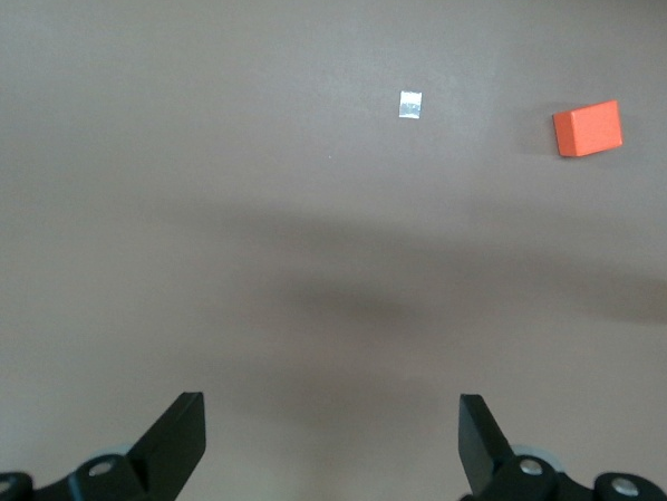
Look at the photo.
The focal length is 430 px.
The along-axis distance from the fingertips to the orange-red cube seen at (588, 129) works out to 31.1cm.
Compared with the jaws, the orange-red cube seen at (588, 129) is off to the right.
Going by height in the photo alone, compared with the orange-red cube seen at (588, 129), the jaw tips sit lower.
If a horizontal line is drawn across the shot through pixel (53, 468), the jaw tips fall above it.
